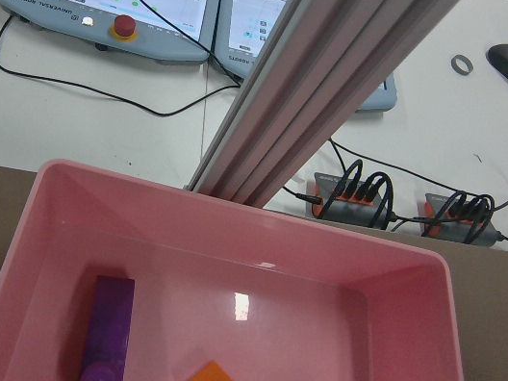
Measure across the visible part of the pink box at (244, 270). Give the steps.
Physical size ~ 32.6 cm
Opposite edges: (1, 270), (447, 270)
Size in pixels = 447 - 1 = 446 px
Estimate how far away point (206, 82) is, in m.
0.662
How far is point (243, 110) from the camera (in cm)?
27.2
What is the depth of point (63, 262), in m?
0.374
